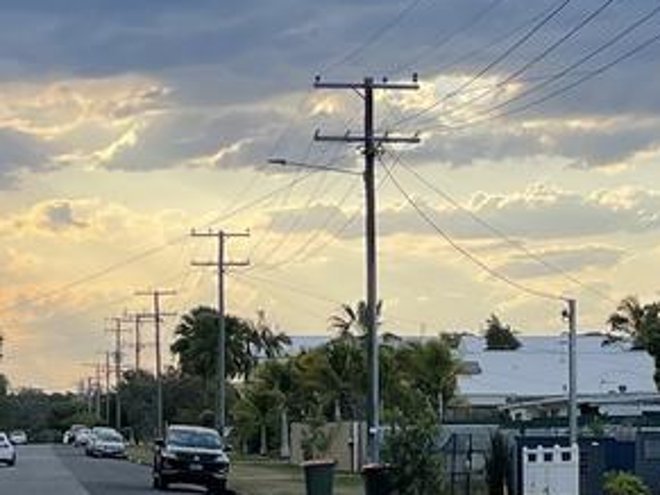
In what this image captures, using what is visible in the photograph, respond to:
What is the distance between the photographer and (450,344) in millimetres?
59231

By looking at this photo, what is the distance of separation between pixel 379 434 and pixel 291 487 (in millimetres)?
11512

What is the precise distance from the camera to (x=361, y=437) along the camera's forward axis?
5748 cm

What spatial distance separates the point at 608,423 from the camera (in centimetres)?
5829

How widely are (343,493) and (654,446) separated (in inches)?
461

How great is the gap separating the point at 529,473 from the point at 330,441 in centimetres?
2537

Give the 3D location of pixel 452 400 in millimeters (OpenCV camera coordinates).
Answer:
(4704, 5880, 66266)

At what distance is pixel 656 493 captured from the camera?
119ft

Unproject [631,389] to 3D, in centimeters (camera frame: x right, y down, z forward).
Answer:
(1312, 616, 7486)

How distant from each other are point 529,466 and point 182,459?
36.1ft

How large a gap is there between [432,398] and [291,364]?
58.0 ft

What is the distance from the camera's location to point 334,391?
65.3 m

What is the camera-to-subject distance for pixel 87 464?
2931 inches

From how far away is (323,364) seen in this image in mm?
65270

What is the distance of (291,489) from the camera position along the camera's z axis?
4925cm

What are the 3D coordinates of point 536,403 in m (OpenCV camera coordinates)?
(8.24, 6.20, 68.79)

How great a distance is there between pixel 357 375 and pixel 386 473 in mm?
31119

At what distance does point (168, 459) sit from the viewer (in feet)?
158
